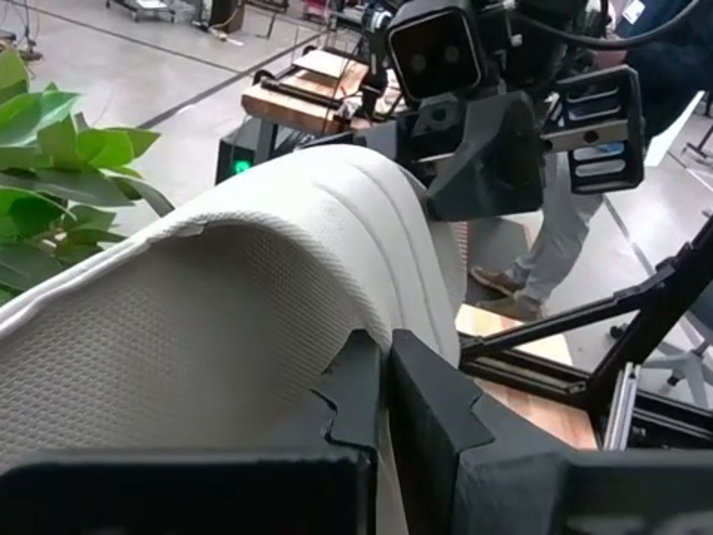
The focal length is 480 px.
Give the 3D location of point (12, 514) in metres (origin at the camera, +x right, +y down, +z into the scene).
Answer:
(-0.025, 0.018, 0.034)

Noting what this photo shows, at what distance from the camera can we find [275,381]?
13.4 cm

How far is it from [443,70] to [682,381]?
2.411m

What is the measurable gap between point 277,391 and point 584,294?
9.432ft

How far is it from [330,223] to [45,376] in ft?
0.226

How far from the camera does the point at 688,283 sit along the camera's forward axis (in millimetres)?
618

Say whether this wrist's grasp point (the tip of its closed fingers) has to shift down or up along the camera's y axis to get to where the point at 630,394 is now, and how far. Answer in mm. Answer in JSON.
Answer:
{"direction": "down", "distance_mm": 160}

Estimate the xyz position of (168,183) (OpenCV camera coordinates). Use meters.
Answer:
(-1.134, -0.506, 2.873)

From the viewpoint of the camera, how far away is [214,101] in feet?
13.865

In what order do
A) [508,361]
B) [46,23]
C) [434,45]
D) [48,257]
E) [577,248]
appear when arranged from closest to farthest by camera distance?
[48,257]
[434,45]
[508,361]
[577,248]
[46,23]

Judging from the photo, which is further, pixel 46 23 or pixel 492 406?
pixel 46 23

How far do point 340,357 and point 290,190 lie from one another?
0.044 meters

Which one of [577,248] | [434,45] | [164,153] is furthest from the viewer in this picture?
[164,153]

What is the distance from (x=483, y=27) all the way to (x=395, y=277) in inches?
7.23

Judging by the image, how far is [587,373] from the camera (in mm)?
764

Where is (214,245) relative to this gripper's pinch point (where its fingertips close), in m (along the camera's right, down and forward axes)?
(-0.044, -0.025, 0.012)

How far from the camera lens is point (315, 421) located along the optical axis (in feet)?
0.211

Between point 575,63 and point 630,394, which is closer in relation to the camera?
point 575,63

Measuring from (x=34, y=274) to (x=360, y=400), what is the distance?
13.5 centimetres

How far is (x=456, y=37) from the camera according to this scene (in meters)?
0.241

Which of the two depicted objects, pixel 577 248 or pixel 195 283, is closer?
pixel 195 283

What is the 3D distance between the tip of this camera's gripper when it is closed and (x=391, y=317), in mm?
9

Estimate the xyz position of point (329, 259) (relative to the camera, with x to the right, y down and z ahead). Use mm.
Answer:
(-6, -2, 98)

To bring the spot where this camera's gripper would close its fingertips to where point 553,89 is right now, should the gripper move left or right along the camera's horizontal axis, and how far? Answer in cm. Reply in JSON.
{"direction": "right", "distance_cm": 9.8}

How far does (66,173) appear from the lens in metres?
0.180

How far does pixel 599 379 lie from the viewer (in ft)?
2.354

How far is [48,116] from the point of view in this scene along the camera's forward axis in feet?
0.610
